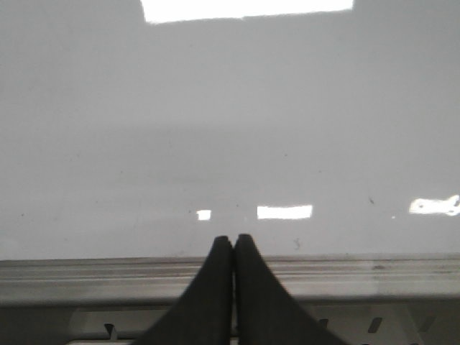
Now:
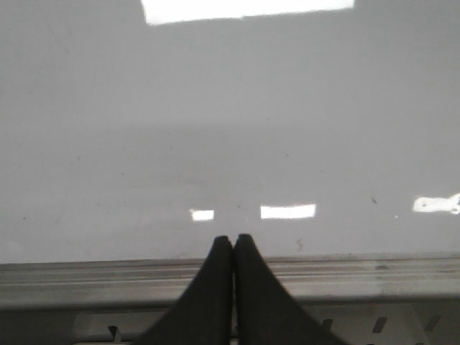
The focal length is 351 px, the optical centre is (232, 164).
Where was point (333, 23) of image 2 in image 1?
[333, 24]
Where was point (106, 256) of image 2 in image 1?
[104, 254]
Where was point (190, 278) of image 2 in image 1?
[189, 276]
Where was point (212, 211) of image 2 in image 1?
[209, 211]
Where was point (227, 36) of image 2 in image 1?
[227, 36]
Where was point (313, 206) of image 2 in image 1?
[311, 207]
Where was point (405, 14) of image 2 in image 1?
[403, 16]
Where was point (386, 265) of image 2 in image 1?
[383, 265]
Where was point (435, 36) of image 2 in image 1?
[433, 39]
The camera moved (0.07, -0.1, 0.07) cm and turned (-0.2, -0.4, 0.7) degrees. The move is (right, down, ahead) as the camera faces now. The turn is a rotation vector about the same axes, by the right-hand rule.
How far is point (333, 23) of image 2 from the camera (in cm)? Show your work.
In image 1: (333, 24)
Lens distortion: small
Corrected for the turn = (333, 24) rotated by (0.2, 0.4, -0.7) degrees = (334, 21)
Disparity in y = 21 - 23 = -2 px, too small to triangulate
Estimated depth ≈ 16.8 cm
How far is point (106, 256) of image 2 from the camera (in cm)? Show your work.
In image 1: (104, 254)
Lens distortion: small
Corrected for the turn = (104, 254) rotated by (0.2, 0.4, -0.7) degrees = (108, 254)
Disparity in x = 108 - 106 = 2 px, too small to triangulate
Estimated depth ≈ 16.2 cm
